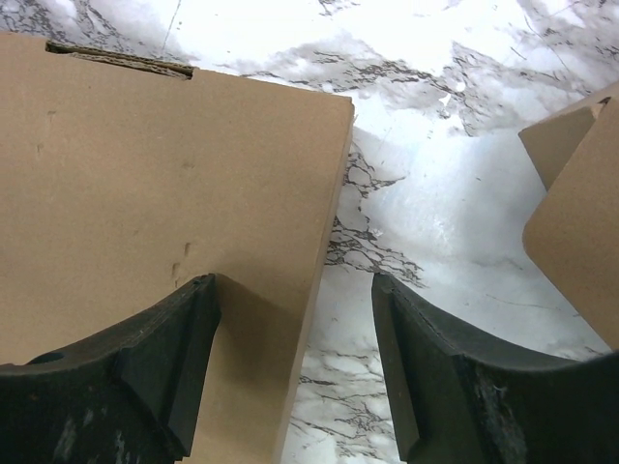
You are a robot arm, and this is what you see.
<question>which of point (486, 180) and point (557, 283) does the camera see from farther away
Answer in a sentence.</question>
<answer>Ranking point (486, 180) and point (557, 283) by depth, the farther comes out as point (486, 180).</answer>
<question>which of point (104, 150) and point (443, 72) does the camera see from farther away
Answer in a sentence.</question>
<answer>Ranking point (104, 150) and point (443, 72) by depth, the farther comes out as point (443, 72).</answer>
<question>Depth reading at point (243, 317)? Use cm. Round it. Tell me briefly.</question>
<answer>The z-distance from the camera to point (243, 317) is 15 centimetres.</answer>
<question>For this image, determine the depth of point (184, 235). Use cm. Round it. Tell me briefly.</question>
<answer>The camera depth at point (184, 235) is 15 centimetres.</answer>
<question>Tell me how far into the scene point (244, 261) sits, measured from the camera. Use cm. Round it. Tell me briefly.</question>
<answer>Point (244, 261) is at a depth of 15 centimetres.</answer>
